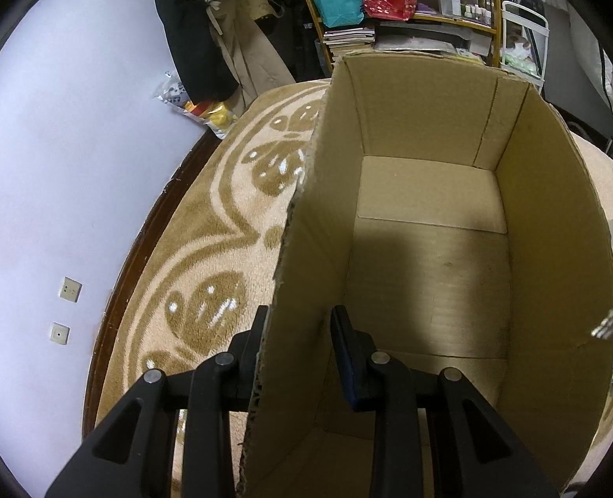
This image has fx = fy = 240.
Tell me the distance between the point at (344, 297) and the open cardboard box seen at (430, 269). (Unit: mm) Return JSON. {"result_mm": 68}
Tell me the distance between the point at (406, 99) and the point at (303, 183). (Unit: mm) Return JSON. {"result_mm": 129}
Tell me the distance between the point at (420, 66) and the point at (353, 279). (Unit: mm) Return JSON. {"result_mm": 163}
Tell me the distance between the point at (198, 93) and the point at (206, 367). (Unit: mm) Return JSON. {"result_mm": 976}
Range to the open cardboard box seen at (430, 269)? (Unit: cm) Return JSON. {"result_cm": 16.3}
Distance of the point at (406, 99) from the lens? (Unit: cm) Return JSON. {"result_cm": 14.4}
